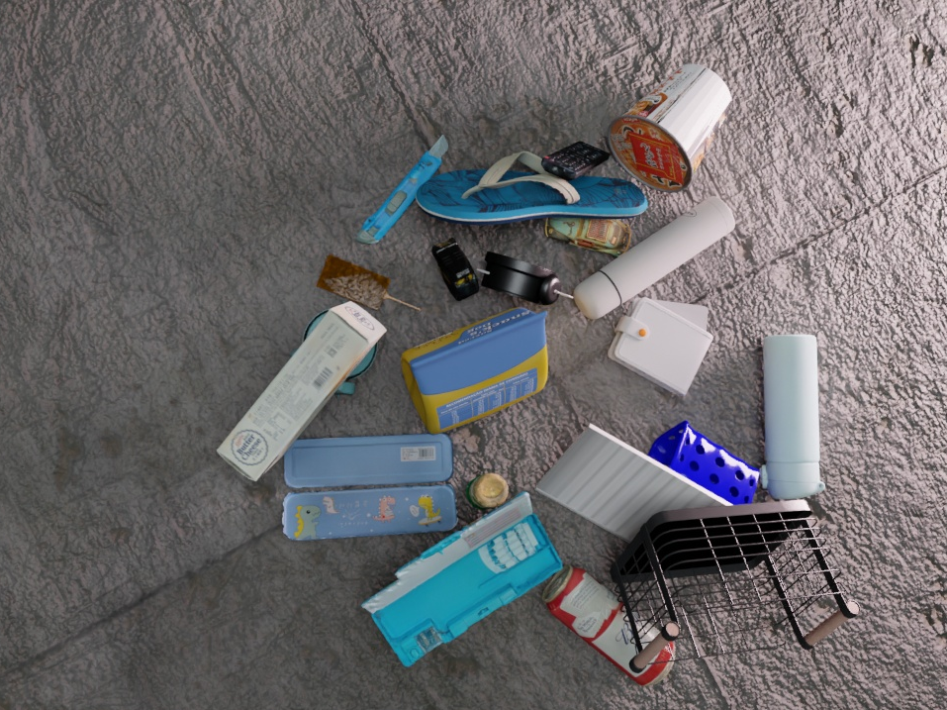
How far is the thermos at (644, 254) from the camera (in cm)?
115.1
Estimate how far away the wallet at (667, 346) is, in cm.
115.5
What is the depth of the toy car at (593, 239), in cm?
114.6
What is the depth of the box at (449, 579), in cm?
106.5
